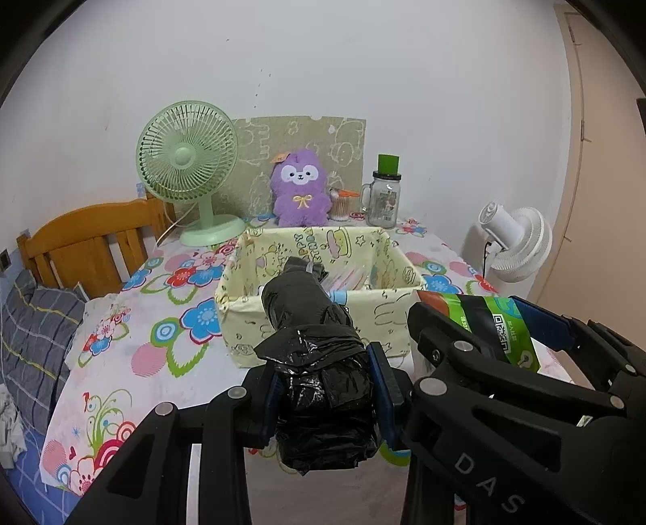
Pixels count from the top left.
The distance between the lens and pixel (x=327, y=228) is 33 centimeters.
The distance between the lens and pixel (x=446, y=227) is 81 centimeters.
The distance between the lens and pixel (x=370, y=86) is 52 centimeters.
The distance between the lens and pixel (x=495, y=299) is 12 centimeters.
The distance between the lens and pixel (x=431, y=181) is 70 centimeters.
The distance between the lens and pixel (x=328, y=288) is 29 centimeters.
